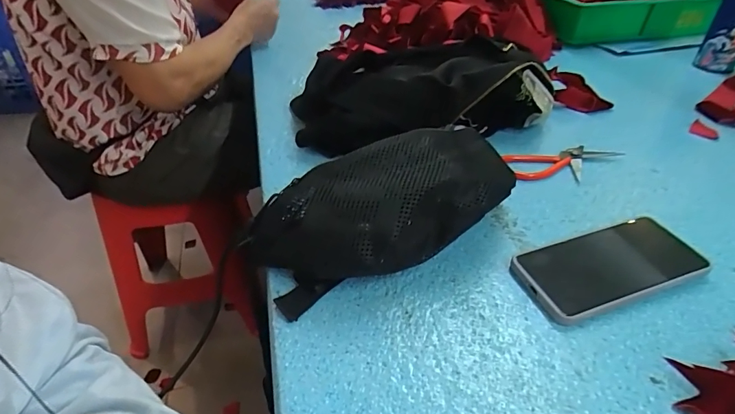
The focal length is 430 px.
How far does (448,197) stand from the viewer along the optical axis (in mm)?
360

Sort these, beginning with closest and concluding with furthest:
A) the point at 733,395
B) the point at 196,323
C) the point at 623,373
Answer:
the point at 733,395 → the point at 623,373 → the point at 196,323

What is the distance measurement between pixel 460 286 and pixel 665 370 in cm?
15.9

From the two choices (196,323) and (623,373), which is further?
(196,323)

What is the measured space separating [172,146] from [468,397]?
2.181 ft

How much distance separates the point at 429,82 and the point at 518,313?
0.30 metres

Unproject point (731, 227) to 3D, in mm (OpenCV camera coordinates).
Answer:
(371, 21, 440)

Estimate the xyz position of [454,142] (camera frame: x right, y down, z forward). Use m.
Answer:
(0.088, -0.065, 0.439)

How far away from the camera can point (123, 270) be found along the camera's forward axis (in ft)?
3.09

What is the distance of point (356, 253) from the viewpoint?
34.2 centimetres

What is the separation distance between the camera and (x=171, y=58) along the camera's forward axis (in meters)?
0.62

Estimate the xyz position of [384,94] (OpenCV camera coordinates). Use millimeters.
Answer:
(21, -141, 543)

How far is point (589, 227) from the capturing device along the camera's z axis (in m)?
0.44

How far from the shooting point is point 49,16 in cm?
58.9

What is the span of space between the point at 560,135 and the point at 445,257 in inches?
11.47

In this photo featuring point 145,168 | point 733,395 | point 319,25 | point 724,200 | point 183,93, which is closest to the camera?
point 733,395

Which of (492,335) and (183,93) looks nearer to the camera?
(492,335)

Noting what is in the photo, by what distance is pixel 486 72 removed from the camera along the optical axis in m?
0.53

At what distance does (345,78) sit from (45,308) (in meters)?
0.41

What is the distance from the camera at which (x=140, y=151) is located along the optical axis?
2.433 feet

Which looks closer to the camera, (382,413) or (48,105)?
(382,413)

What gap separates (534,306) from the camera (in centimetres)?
36.5

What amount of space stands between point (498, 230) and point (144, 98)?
54.3 cm
